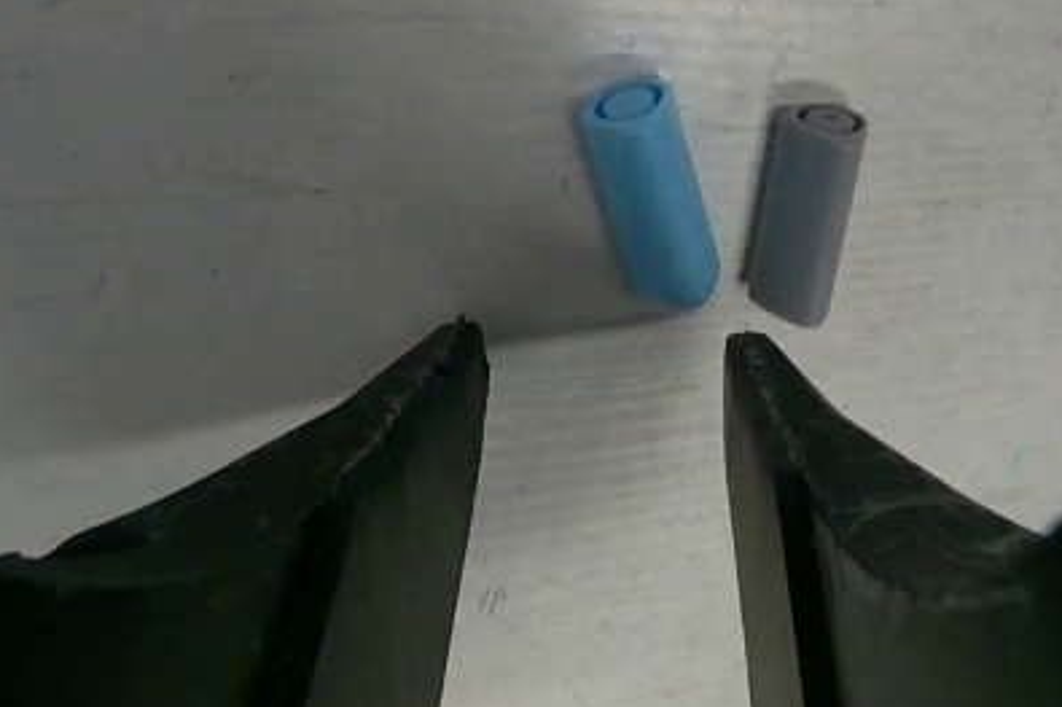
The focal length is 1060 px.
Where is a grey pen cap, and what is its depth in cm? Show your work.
Location: (810, 151)
Edge pixels: (783, 319), (823, 102)
Size in the image = sqrt((823 - 783)**2 + (319 - 102)**2) = 221 px
Physical size ~ 3.2 cm
Depth = focal length * physical size / size in the image = 1060 * 3.2 / 221 = 15.3 cm
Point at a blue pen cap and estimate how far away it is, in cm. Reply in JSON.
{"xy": [633, 125], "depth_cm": 13.0}
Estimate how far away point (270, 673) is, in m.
0.068
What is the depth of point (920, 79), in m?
0.151
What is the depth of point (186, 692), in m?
0.056
